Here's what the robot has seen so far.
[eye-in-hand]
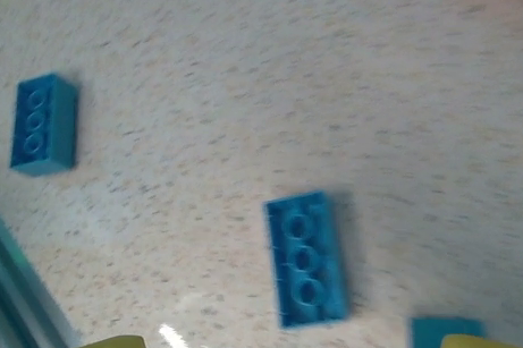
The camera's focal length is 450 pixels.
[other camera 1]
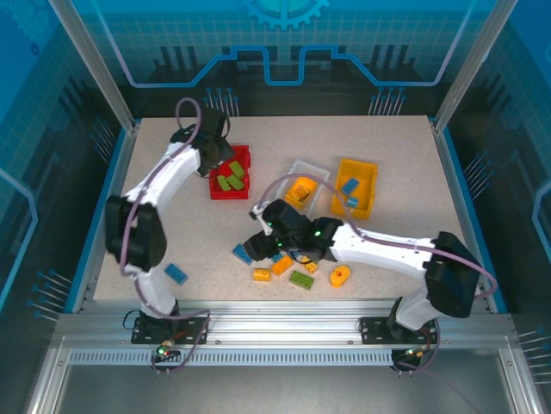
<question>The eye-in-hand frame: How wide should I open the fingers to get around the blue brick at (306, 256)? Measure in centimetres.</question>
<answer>3.4 centimeters.</answer>
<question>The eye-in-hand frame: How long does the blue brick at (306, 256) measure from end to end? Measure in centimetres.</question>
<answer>6.3 centimeters.</answer>
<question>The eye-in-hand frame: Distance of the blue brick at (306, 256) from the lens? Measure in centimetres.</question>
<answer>21.8 centimeters.</answer>
